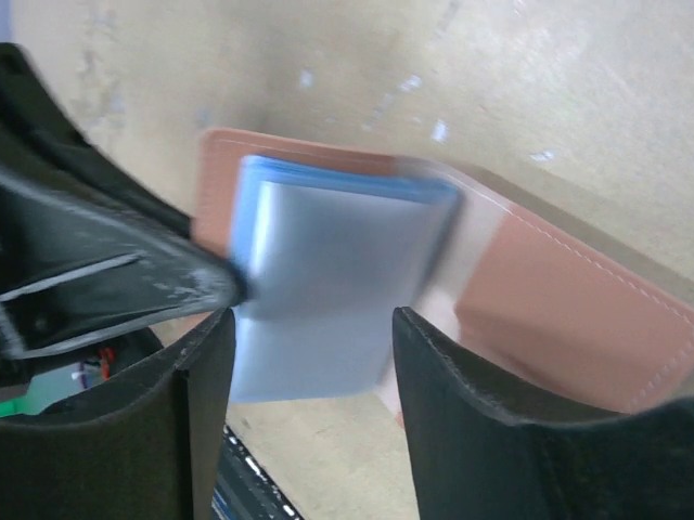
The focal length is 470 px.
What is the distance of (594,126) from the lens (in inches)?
5.49

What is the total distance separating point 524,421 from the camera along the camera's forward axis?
59 millimetres

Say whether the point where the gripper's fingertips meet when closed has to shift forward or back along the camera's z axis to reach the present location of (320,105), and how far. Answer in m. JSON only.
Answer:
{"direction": "forward", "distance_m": 0.055}

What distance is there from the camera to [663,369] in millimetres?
133

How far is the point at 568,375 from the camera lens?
14.7 cm

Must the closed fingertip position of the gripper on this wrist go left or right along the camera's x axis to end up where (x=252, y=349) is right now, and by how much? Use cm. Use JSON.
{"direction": "left", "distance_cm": 2.2}

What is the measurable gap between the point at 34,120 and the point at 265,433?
0.21 meters

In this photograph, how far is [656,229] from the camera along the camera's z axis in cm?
13.4

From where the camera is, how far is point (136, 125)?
31.4 centimetres

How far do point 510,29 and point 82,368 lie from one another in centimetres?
42.8

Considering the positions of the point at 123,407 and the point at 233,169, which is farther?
the point at 233,169

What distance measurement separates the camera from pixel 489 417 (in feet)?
0.22

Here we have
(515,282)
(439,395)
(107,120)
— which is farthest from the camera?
(107,120)

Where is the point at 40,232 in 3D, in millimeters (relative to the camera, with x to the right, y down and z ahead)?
(-100, -9, 146)

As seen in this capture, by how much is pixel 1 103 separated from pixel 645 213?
20.0 centimetres

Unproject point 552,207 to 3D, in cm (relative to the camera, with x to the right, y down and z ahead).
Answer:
(6.4, -1.6, 15.1)

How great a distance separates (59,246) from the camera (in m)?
0.15

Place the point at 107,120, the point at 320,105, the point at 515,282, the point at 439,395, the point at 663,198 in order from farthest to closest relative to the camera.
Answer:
the point at 107,120 > the point at 320,105 > the point at 515,282 > the point at 663,198 > the point at 439,395

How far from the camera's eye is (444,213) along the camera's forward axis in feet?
0.51

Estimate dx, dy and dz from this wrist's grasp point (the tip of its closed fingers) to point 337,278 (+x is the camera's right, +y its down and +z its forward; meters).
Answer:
(0.008, -0.011, 0.009)

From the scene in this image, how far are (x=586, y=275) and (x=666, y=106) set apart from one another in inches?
1.93

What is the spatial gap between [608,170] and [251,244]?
0.11 meters

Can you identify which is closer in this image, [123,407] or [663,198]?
[123,407]

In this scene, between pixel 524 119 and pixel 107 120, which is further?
pixel 107 120

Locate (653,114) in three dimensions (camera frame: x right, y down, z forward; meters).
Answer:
(0.081, -0.039, 0.130)

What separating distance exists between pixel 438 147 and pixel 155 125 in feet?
0.68

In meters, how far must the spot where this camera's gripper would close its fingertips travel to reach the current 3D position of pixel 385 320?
0.04
